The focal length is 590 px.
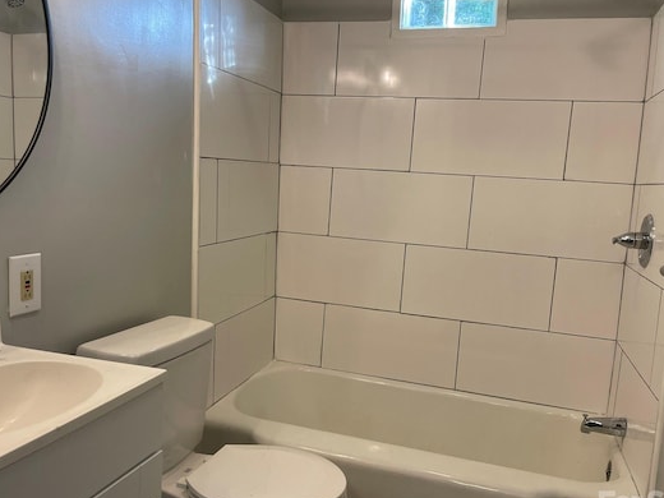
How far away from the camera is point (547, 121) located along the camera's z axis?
89.8 inches

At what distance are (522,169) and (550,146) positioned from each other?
0.13 metres

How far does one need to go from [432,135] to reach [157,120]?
1.16 metres

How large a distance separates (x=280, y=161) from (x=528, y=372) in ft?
4.53

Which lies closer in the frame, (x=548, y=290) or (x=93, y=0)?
(x=93, y=0)

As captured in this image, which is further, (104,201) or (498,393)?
(498,393)

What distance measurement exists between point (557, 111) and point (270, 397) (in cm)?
165

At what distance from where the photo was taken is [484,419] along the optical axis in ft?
7.96

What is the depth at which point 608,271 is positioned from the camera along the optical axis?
7.45 ft

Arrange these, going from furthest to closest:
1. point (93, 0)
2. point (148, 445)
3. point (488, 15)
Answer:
point (488, 15) → point (93, 0) → point (148, 445)

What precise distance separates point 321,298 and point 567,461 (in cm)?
120

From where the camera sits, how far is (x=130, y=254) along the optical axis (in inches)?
64.8

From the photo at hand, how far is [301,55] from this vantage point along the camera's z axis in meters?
2.54

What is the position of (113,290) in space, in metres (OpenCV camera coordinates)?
(-0.60, 0.11, 1.58)

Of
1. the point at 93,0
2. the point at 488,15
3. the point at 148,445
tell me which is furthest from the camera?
the point at 488,15

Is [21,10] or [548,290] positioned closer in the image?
[21,10]

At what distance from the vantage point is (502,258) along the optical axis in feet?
7.83

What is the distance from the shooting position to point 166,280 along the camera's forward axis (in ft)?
5.99

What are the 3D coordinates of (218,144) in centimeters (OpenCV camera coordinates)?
(-40, -36, 205)

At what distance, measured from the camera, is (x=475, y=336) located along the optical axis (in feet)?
8.03

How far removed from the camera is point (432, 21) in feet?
7.85

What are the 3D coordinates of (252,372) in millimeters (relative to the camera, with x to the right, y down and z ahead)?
(-341, 527, 2485)

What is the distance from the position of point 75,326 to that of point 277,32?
1.58m
